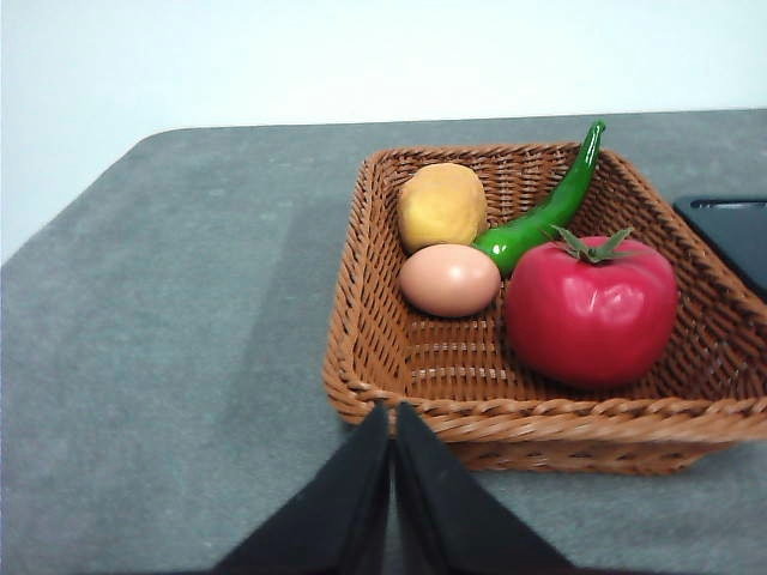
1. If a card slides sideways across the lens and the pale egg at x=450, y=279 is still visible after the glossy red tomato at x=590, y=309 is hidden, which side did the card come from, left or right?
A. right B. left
A
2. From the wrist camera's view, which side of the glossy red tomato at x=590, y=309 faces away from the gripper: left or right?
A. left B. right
B
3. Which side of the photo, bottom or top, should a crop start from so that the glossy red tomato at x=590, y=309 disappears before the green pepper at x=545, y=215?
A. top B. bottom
B
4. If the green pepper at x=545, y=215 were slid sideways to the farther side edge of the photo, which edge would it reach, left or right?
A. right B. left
B
